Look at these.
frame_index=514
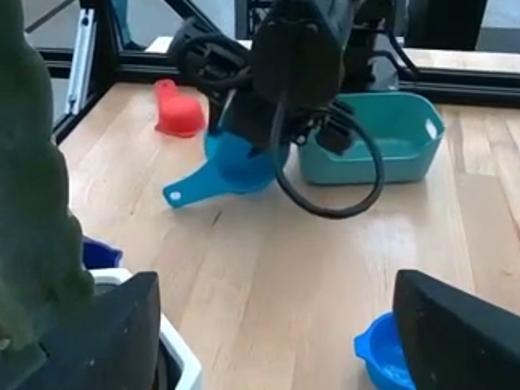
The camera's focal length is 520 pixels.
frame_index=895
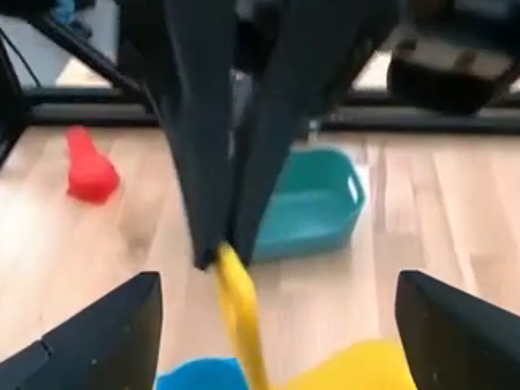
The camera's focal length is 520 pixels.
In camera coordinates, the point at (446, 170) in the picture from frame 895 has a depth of 24 in.
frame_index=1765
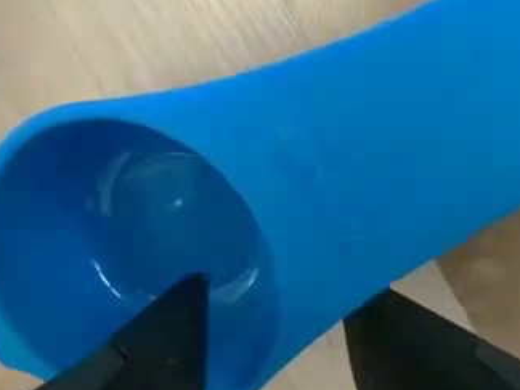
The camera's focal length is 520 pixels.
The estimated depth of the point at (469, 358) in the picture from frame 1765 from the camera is 3 in.
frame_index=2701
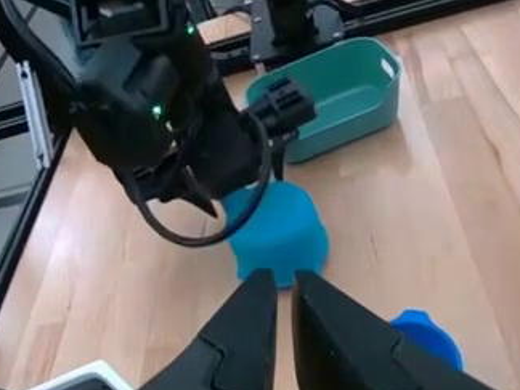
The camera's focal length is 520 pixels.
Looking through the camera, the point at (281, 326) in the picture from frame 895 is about 19 in away.
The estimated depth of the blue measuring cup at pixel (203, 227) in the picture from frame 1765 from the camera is 5 in.
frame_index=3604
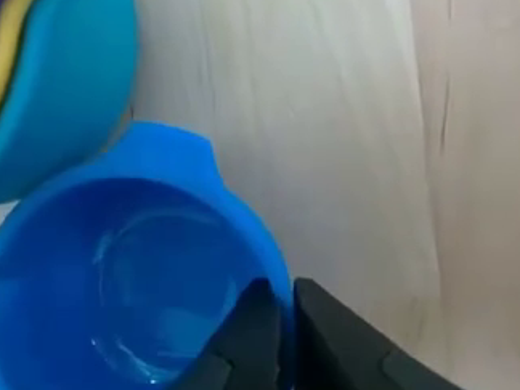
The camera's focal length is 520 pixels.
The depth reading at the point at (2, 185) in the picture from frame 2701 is 85 in.
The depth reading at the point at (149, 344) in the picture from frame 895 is 4 in.
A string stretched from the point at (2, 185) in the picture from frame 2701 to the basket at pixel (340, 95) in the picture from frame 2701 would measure 77 in.
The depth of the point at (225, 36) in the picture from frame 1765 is 4 in.
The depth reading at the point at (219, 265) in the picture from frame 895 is 5 in.
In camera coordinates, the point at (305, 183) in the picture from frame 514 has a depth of 22 in.
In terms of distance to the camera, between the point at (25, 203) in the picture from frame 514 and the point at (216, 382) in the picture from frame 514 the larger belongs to the point at (216, 382) in the picture from frame 514.
